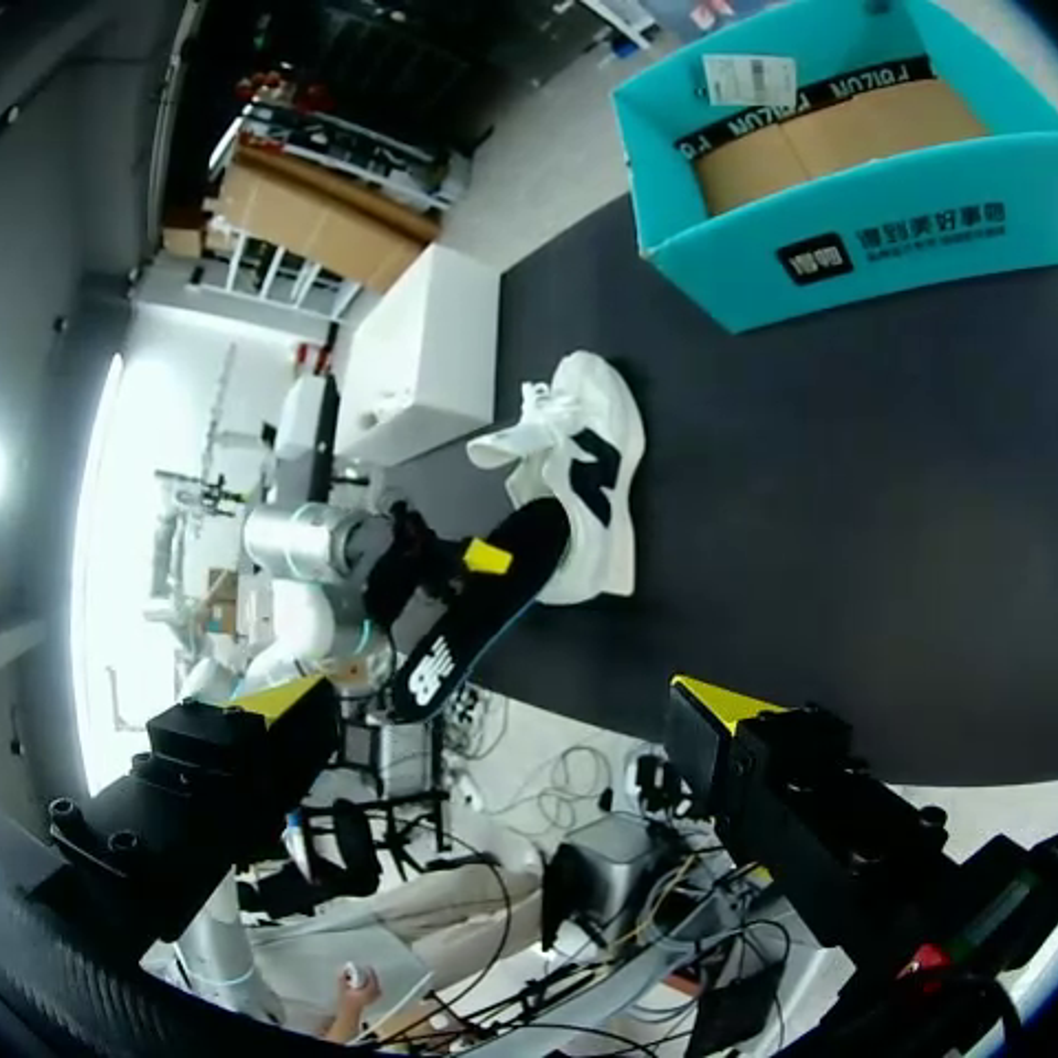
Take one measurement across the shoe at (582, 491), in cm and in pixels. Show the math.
Physical size ≈ 25.5 cm
Edge pixels: (530, 383), (631, 591)
Size in pixels = √((631 − 530)² + (591 − 383)²) = 231 px
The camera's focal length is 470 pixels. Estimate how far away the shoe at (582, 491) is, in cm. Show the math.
Depth = focal length × physical size / size in pixels = 470 × 25.5 / 231 = 51.9 cm
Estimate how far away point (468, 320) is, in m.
0.71
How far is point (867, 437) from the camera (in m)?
0.29
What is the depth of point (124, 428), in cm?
367.4
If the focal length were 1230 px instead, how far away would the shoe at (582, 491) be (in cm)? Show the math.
Depth = focal length × physical size / size in pixels = 1230 × 25.5 / 231 = 135.8 cm
